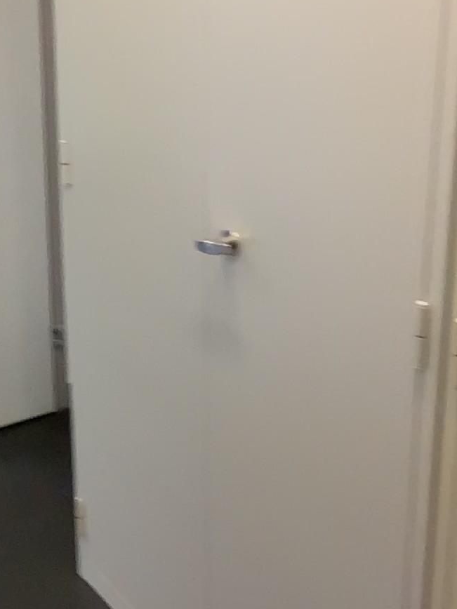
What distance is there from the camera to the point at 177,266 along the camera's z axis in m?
1.85

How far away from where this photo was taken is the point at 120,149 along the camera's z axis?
1.93 m

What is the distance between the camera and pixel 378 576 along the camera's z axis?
162 cm

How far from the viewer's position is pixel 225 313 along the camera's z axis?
177 centimetres

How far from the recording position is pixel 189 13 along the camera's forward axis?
5.47ft

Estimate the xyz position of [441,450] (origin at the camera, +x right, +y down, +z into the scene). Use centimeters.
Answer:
(26, 18, 145)

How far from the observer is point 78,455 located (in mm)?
2357

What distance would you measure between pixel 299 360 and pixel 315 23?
0.48 meters

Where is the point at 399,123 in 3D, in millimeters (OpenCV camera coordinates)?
(205, -218, 1367)

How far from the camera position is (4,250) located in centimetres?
296

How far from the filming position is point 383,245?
4.71 ft

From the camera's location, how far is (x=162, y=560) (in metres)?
2.14

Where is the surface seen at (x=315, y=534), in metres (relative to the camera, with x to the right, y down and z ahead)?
(0.13, 0.34, 1.71)
